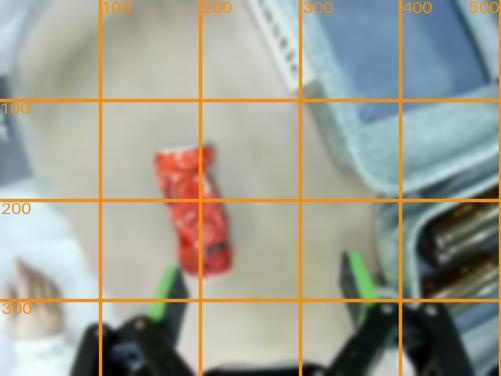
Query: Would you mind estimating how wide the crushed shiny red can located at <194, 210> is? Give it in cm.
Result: 4.8
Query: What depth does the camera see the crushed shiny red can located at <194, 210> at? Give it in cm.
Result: 23.9
